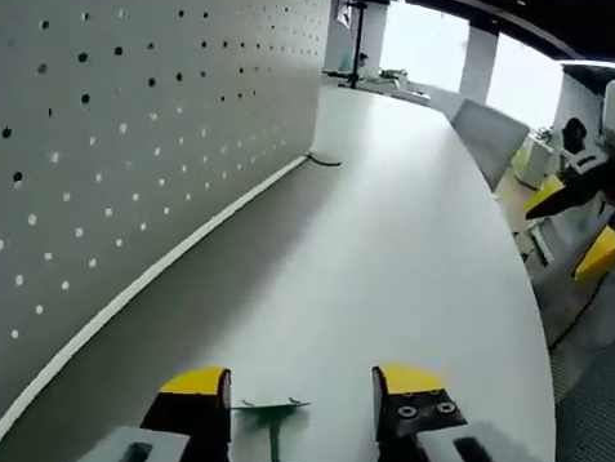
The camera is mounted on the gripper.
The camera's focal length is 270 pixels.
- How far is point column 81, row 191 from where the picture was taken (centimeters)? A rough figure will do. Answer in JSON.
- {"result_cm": 12}
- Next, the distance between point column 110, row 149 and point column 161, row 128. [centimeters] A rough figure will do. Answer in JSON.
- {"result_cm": 4}
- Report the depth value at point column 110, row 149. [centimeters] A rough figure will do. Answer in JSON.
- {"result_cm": 13}
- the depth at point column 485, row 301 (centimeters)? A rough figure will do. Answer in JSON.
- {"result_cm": 22}
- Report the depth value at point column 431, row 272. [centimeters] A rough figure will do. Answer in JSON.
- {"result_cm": 25}
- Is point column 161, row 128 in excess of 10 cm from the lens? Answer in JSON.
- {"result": true}
